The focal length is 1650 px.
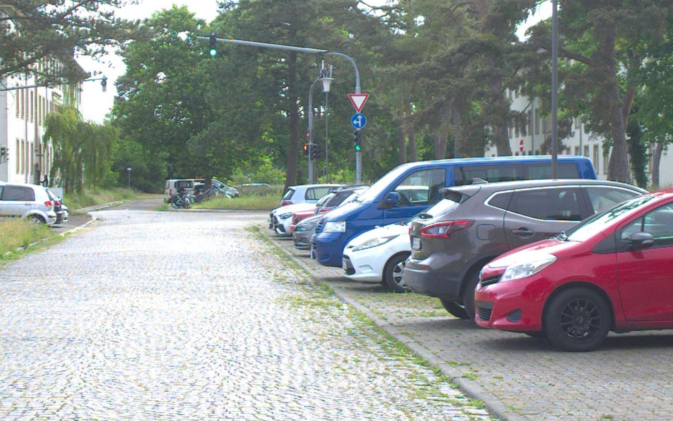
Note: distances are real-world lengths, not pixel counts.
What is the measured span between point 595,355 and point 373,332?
146 inches

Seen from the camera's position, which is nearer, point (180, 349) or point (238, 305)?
point (180, 349)

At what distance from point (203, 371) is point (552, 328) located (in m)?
3.54

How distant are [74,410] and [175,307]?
8751mm

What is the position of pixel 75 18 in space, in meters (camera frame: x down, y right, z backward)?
(-8.06, -11.03, -69.61)

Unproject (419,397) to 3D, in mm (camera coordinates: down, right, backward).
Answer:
(1371, 612, -12265)

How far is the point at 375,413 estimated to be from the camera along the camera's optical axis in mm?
11114

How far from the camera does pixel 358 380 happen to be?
42.7 ft

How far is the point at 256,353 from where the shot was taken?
1468 cm

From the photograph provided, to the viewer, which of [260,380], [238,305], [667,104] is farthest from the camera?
[667,104]

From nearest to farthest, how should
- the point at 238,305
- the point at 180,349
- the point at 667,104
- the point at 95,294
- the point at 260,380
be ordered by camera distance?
1. the point at 260,380
2. the point at 180,349
3. the point at 238,305
4. the point at 95,294
5. the point at 667,104

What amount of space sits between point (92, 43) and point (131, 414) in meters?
58.3

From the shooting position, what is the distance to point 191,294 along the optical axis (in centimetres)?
2280

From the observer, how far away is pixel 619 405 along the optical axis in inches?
466

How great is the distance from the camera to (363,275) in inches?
961

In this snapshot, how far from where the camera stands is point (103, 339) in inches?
618

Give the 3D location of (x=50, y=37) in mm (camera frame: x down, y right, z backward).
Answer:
(-6840, -11384, -65535)

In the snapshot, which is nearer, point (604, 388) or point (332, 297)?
point (604, 388)

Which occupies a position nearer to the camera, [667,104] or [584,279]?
[584,279]

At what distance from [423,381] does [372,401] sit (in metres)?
1.73

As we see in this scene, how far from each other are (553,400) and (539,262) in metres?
3.40

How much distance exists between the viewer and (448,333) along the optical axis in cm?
1752

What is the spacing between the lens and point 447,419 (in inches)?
443
